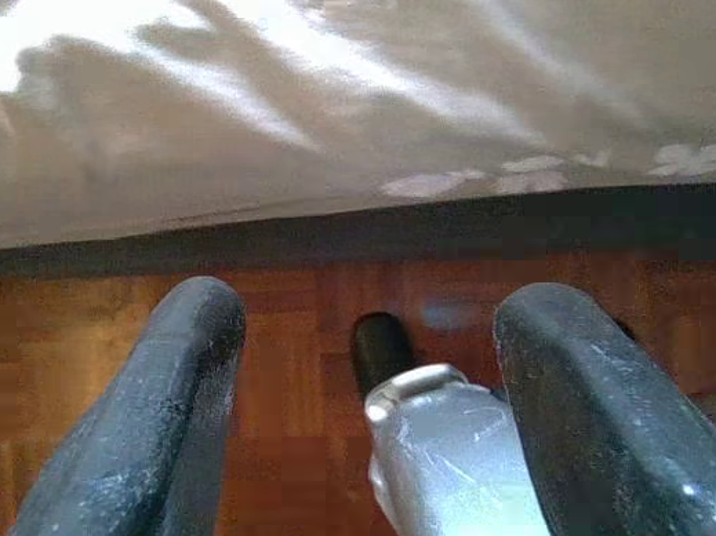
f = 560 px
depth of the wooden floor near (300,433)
Around 69.3 cm.
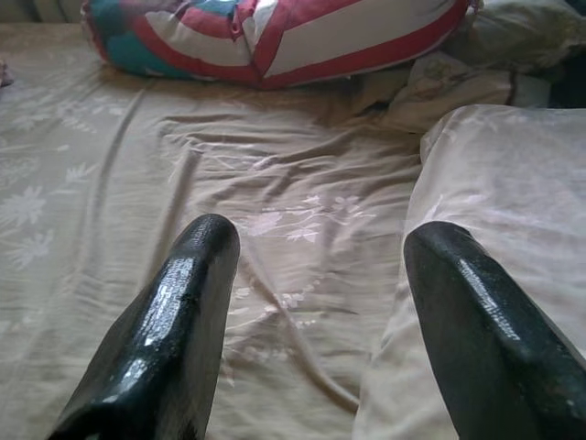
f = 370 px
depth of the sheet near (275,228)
Around 54.0 cm.
